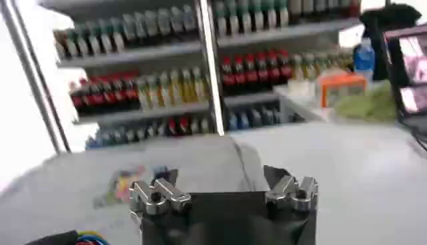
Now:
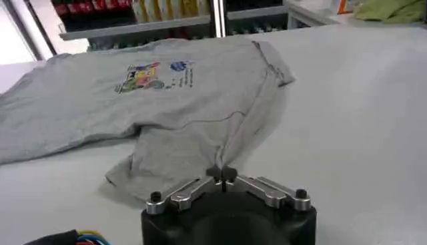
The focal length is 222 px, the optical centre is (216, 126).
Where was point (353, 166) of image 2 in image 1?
out of view
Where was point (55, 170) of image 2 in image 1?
out of view
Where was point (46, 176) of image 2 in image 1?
out of view
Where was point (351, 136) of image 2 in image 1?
out of view
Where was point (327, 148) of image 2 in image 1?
out of view
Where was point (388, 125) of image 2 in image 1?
out of view
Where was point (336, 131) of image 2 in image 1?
out of view
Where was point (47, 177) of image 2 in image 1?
out of view
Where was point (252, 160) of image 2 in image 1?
out of view
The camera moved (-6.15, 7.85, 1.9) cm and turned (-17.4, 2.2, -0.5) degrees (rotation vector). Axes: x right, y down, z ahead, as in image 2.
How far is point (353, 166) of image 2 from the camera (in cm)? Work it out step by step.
Match in image 1: out of view, so can't triangulate
Estimated depth ≈ 23.8 cm
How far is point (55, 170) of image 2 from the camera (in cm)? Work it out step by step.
Match in image 1: out of view, so can't triangulate
Estimated depth ≈ 27.6 cm
